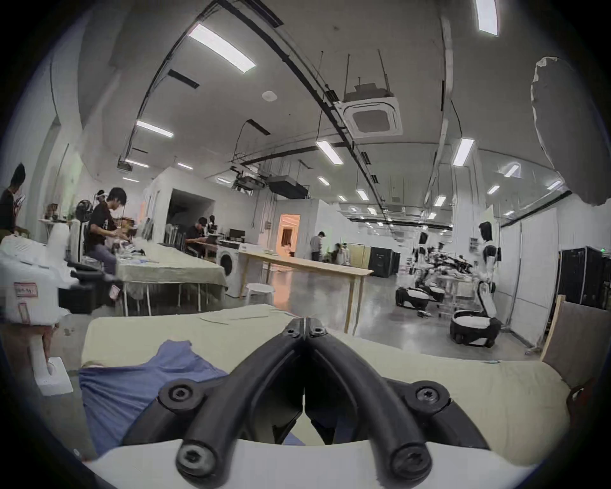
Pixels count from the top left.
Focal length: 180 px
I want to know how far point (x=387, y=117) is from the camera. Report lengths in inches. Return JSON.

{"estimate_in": 92.2}

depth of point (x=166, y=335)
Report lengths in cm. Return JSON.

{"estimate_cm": 54.3}

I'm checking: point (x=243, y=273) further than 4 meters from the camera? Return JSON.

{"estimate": false}

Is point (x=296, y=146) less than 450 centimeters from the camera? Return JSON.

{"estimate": false}

